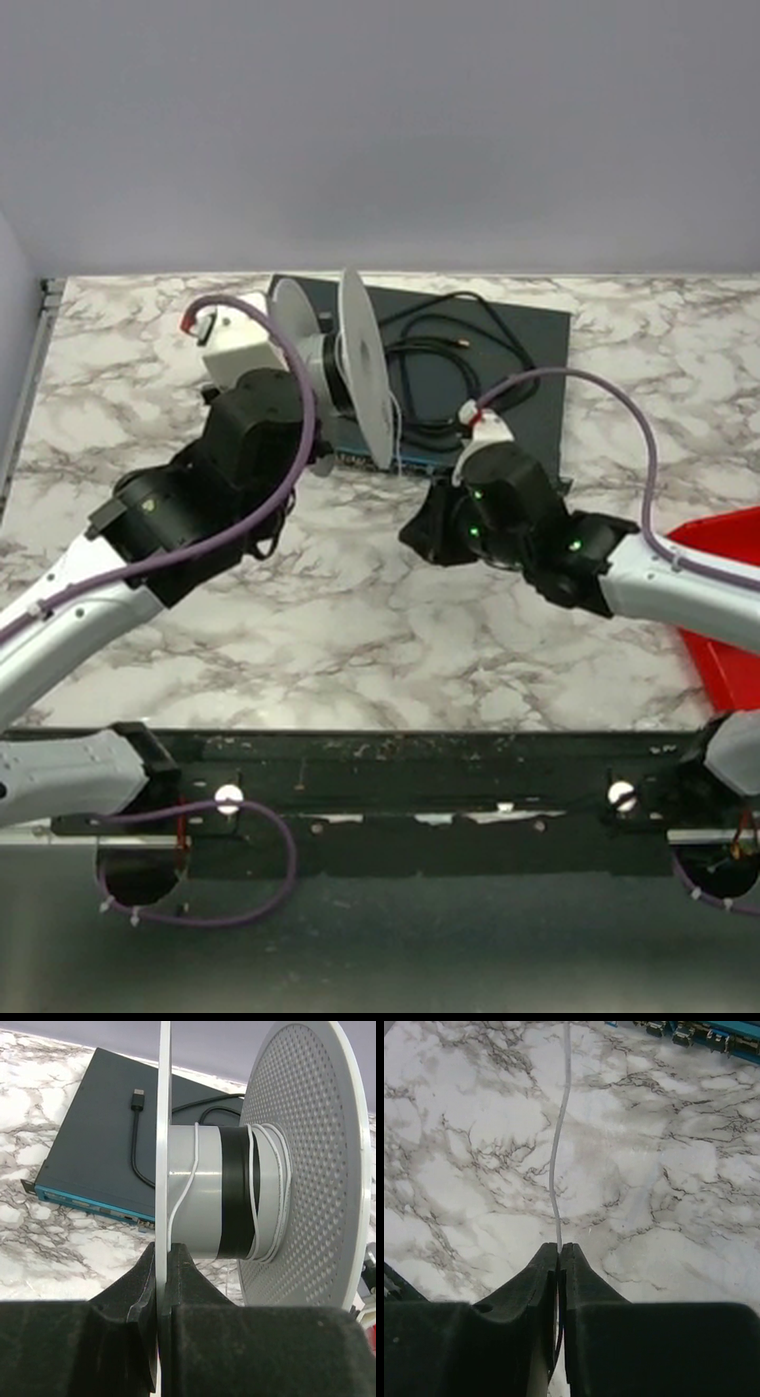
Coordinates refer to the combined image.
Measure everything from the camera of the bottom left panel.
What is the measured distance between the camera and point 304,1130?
136 mm

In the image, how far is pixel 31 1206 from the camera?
17.42 inches

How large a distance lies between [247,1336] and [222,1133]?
0.139 m

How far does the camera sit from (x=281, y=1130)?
0.158 metres

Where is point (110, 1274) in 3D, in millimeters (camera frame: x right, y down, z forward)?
(-111, 94, 437)

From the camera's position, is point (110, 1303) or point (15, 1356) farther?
point (110, 1303)

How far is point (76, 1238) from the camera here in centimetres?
44.3

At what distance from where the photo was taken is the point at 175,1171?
0.148 m

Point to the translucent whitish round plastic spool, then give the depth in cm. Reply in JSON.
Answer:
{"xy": [306, 1162], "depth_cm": 13.4}

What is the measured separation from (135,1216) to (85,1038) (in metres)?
0.386

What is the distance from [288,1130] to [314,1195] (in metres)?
0.040

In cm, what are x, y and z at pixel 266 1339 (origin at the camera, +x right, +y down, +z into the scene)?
(0.8, 1.4, 3.3)

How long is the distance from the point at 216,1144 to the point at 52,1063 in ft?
1.731

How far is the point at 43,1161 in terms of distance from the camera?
0.429m

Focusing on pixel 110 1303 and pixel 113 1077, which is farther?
pixel 113 1077

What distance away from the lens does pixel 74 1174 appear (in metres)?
0.435

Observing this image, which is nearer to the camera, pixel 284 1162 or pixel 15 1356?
pixel 15 1356

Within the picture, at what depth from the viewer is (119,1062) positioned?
53.8 cm

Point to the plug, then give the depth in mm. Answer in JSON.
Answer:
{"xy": [138, 1100], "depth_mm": 503}
